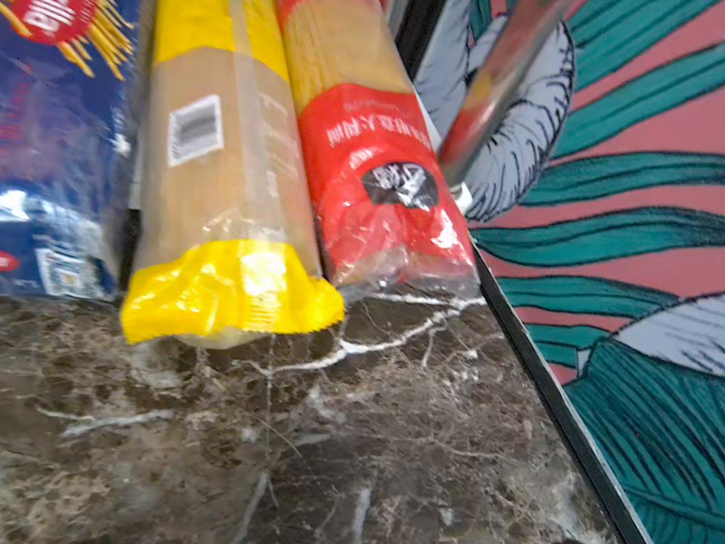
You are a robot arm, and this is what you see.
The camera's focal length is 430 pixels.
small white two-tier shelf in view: 0
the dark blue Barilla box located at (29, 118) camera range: 154 mm
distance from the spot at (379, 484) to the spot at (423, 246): 117 mm
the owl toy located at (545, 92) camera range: owl toy not visible
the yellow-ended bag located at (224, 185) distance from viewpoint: 168 mm
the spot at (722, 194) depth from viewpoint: 275 mm
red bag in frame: 1
